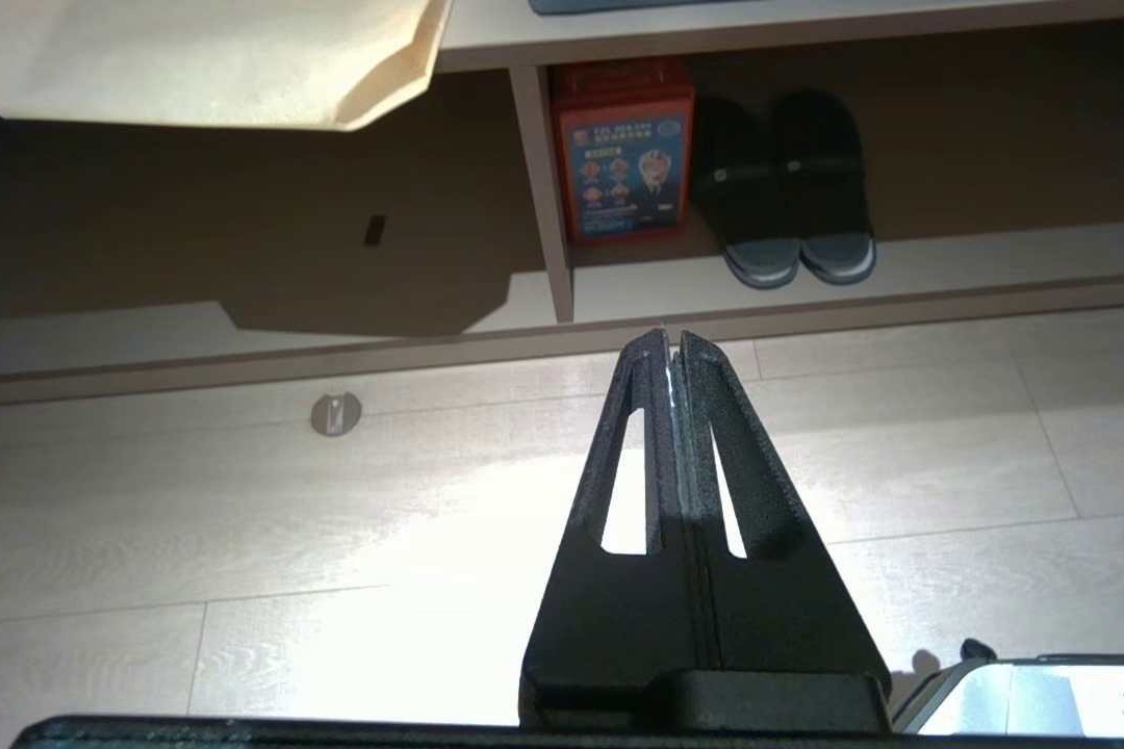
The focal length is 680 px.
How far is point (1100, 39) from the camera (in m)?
0.921
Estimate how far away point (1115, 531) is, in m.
0.713
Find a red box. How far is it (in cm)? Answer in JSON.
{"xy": [621, 105], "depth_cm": 63.1}
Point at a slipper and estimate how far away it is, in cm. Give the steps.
Location: (737, 183)
Opposite edges: (696, 205), (780, 180)
Size in the image = √((780 − 696)² + (205 − 180)²) = 88 px
True size ≈ 10.1 cm
Depth = focal length × true size ÷ size in the image = 680 × 10.1 ÷ 88 = 78.0 cm
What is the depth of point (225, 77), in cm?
40.5
